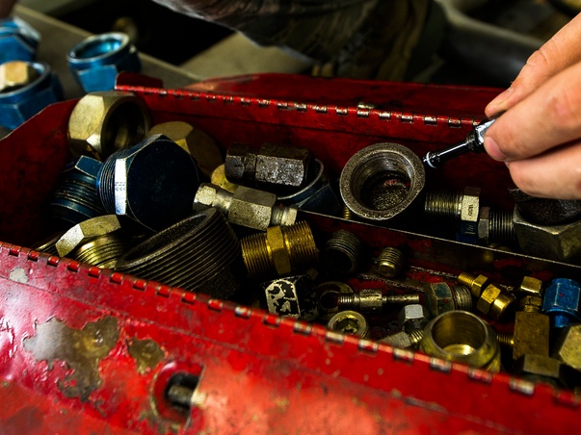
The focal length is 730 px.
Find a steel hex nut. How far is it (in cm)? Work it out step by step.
Location: (107, 123)
Edges: (68, 137), (147, 109)
Size in the image = √((147 − 68)² + (137 − 109)²) = 84 px
Physical size ≈ 5.3 cm
Depth = focal length × physical size ÷ size in the image = 730 × 5.3 ÷ 84 = 46.1 cm
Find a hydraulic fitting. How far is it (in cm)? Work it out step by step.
Location: (191, 256)
Edges: (118, 258), (241, 257)
Size in the image = √((241 − 118)² + (258 − 257)²) = 123 px
Physical size ≈ 6.4 cm
Depth = focal length × physical size ÷ size in the image = 730 × 6.4 ÷ 123 = 38.0 cm
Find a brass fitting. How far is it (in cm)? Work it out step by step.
Location: (246, 206)
Edges: (196, 194), (295, 217)
Size in the image = √((295 − 196)² + (217 − 194)²) = 102 px
Physical size ≈ 5.8 cm
Depth = focal length × physical size ÷ size in the image = 730 × 5.8 ÷ 102 = 41.5 cm
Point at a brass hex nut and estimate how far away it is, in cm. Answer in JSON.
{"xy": [566, 238], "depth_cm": 35.8}
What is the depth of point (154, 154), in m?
0.415
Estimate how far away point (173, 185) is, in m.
0.427
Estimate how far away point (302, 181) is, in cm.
42.2
